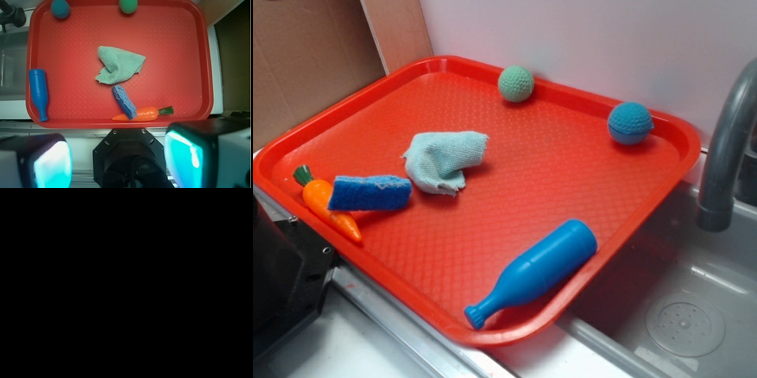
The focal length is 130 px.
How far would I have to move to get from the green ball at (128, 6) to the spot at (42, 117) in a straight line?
~0.303 metres

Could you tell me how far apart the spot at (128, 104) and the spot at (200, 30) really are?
~0.247 metres

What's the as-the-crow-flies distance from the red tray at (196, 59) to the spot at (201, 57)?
~0.012 metres

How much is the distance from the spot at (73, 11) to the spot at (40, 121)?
~0.263 metres

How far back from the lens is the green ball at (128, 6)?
~0.272 metres

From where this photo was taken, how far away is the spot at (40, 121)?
~0.268 metres

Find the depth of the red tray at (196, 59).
~0.293 metres

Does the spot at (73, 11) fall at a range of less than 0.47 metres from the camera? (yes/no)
Yes

